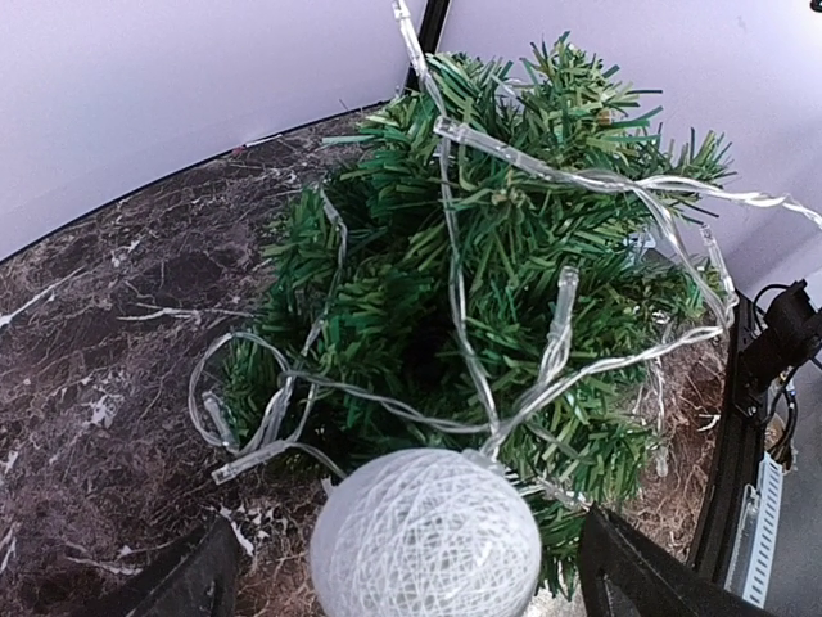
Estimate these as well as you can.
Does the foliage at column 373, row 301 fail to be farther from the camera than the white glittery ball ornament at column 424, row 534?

No

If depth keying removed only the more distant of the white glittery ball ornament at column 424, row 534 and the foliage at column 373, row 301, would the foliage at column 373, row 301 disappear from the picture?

Yes

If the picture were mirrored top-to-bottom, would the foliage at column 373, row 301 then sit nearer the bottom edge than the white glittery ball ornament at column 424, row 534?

Yes

